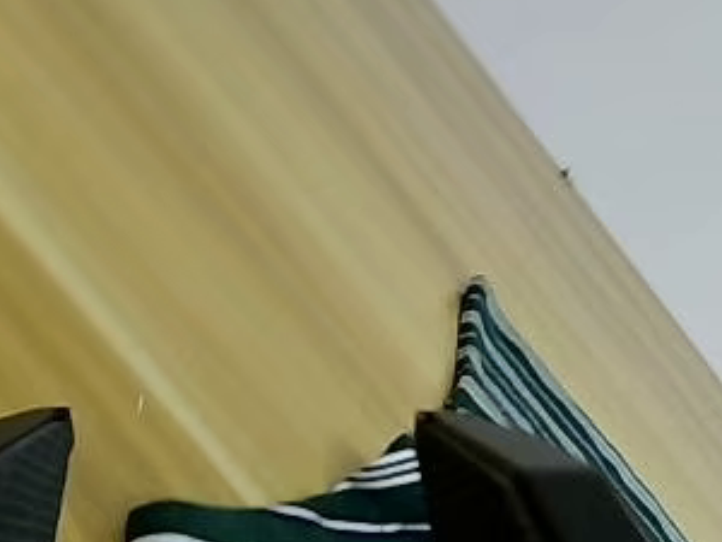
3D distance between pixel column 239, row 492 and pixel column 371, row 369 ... 10.8 cm.
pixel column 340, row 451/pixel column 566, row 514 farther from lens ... Pixel column 340, row 451.
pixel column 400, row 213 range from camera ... 39.7 cm.
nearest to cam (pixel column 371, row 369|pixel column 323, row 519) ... Pixel column 323, row 519.
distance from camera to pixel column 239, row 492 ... 18.4 cm.
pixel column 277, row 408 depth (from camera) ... 21.9 cm.
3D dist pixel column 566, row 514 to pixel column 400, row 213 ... 33.4 cm.
